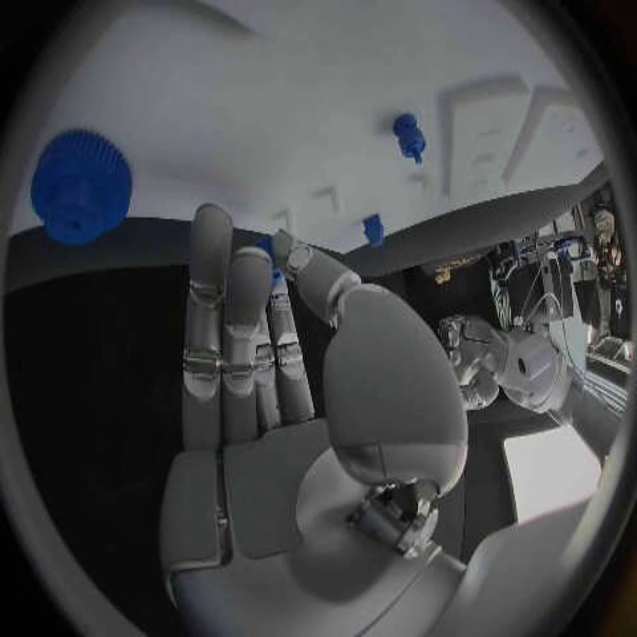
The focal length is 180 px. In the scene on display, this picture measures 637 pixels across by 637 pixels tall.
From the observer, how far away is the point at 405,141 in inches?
2.59

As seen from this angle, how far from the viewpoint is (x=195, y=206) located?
9.8 cm

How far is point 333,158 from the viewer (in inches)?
3.58

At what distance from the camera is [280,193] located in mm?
114

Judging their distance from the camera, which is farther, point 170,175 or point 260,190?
point 260,190

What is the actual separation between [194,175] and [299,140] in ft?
0.196

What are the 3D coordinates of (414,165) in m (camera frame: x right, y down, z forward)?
(0.073, -0.088, 0.098)

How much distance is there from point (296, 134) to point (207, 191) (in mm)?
62

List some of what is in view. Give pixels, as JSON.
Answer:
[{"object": "blue gear", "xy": [80, 185]}]

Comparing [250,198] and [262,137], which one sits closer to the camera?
[262,137]

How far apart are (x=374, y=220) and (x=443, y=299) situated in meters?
2.764

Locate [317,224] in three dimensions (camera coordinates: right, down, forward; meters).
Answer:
(0.005, -0.076, 0.173)

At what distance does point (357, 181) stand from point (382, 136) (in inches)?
1.58

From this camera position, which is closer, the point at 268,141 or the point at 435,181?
the point at 268,141

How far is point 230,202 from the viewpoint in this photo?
4.22 inches

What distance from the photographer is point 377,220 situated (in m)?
0.170

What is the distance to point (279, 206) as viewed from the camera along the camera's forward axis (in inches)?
5.08

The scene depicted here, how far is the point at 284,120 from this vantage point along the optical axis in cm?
6.2
